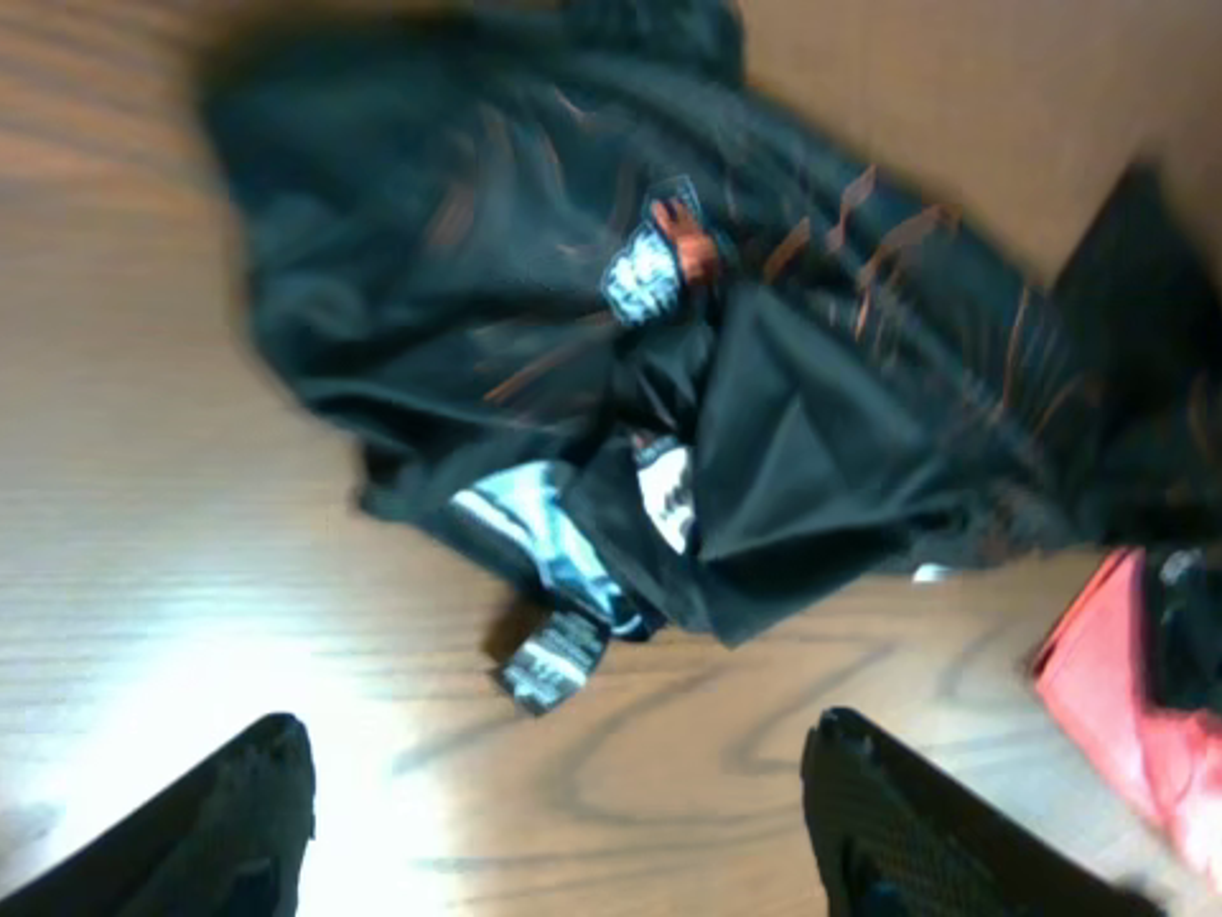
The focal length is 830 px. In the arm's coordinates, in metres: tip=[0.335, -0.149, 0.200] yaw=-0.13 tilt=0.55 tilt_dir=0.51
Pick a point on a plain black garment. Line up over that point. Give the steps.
Plain black garment: pixel (930, 416)
Going straight down, the gripper lands at: (284, 480)
Error right in the image ≈ 0.294 m
Error up in the image ≈ 0.015 m
Image right, in the arm's axes = (cos(yaw), sin(yaw)) = (cos(-0.13), sin(-0.13)) = (0.992, -0.130)
Image up, in the arm's axes = (-sin(yaw), cos(yaw)) = (0.130, 0.992)
Move = error right × image right + error up × image up = 0.294 × (0.992, -0.130) + 0.015 × (0.130, 0.992) = (0.294, -0.023) m
New position = tip + move = (0.335, -0.149) + (0.294, -0.023) = (0.629, -0.172) m
Distance to move = √(0.294² + (-0.023)²) = 0.295 m
Lined up before the move (within 0.02 m)? 0.295 ≥ 0.02, so no
